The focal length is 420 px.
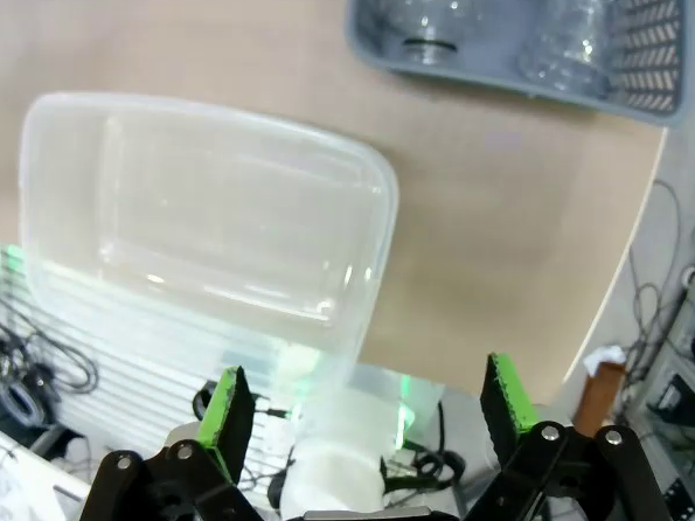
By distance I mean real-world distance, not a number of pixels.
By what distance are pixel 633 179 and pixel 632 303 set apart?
1100 millimetres

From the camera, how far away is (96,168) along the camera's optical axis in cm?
39.1

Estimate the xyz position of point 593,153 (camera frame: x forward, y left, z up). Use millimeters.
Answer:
(328, -220, 97)

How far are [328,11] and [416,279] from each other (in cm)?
25.3

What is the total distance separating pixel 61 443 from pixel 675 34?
1.17 metres

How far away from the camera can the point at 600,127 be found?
0.32 meters

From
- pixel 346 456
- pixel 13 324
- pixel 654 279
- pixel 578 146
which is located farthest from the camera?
pixel 654 279

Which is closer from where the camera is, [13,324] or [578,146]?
[578,146]

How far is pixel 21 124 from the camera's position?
38.4cm

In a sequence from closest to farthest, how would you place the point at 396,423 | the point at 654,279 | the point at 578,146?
the point at 578,146 → the point at 396,423 → the point at 654,279

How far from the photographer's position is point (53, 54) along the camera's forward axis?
13.93 inches

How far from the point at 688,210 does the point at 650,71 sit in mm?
1194

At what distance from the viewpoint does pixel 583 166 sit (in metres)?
0.33

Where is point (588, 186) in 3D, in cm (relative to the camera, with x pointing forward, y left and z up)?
(33.8, -21.7, 6.8)

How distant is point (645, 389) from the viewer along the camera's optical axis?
1.22 meters

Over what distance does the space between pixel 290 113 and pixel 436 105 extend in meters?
0.12

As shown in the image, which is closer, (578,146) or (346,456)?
(578,146)

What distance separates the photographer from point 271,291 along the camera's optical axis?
40.8 centimetres

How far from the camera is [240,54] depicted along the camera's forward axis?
1.117 ft

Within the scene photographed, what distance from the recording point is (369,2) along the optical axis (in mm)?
257

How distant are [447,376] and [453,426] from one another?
1028 mm

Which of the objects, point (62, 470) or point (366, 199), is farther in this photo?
point (62, 470)

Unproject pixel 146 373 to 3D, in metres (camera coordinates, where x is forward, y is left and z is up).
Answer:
(0.654, 0.344, -0.190)
